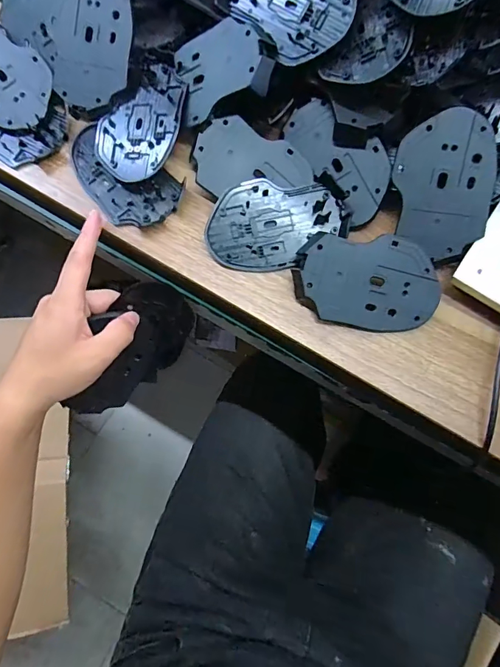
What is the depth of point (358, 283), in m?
0.330
